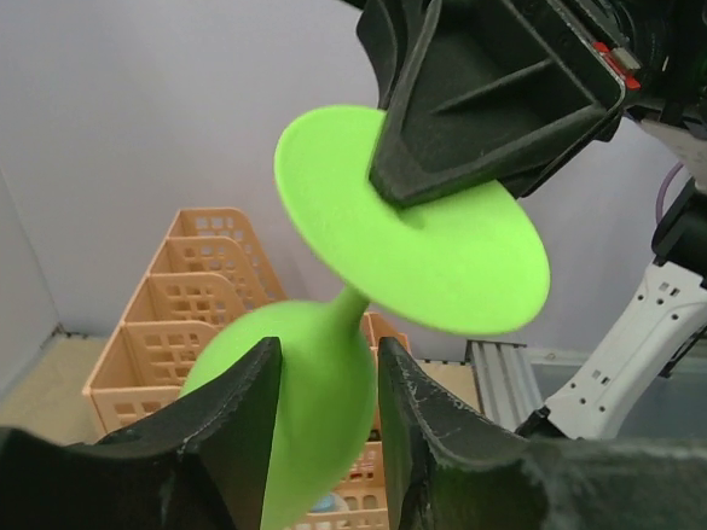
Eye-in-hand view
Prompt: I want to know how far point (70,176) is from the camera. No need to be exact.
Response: 70 cm, roughly.

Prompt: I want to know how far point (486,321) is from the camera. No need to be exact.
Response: 10 cm, roughly.

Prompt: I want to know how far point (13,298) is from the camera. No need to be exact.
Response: 74 cm, roughly.

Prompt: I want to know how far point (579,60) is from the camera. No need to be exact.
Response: 15 cm, roughly.

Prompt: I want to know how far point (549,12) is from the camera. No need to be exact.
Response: 15 cm, roughly.

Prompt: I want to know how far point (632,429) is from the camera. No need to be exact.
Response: 66 cm, roughly.

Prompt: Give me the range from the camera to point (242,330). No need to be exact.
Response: Close to 17 cm.

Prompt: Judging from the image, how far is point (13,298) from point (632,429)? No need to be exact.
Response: approx 96 cm

